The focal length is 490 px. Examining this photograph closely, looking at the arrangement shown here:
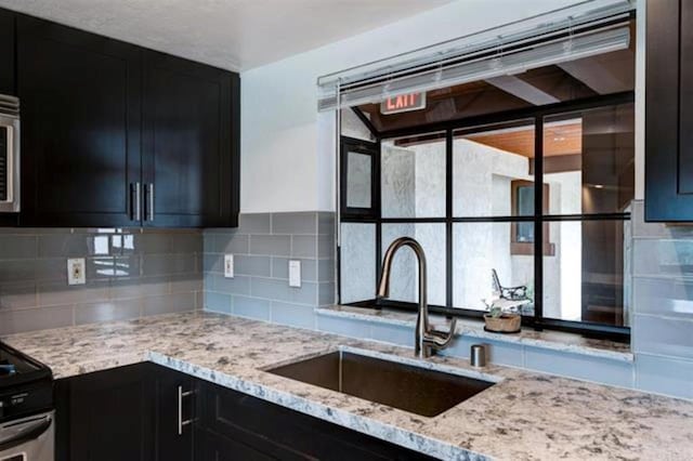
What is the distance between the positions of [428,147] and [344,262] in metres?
0.63

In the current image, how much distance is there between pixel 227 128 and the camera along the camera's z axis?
97.4 inches

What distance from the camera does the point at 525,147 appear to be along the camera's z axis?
6.21 feet

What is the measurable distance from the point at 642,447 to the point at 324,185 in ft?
5.01

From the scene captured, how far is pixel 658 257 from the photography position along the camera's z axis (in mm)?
1332

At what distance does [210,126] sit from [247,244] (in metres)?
0.60

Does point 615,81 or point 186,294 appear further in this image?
point 186,294

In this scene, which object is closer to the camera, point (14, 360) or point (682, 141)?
point (682, 141)

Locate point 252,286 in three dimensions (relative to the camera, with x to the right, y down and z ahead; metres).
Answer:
(-0.46, 0.28, 2.44)

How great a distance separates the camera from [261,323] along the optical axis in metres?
2.35

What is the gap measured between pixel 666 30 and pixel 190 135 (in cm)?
189

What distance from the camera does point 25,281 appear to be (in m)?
2.08

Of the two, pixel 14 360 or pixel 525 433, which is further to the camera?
pixel 14 360

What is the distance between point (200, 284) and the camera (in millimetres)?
2689

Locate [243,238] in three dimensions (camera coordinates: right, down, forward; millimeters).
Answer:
(-522, 41, 2500)

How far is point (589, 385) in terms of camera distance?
143 centimetres

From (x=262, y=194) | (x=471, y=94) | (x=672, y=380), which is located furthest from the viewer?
(x=262, y=194)

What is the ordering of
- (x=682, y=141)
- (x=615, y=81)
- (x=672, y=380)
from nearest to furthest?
(x=682, y=141)
(x=672, y=380)
(x=615, y=81)

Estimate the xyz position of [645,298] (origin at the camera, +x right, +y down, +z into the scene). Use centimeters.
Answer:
(82, 18, 135)

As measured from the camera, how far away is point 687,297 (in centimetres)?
129

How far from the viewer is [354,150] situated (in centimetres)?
230

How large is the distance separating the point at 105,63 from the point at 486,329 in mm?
1820

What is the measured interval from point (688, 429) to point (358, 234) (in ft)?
4.71
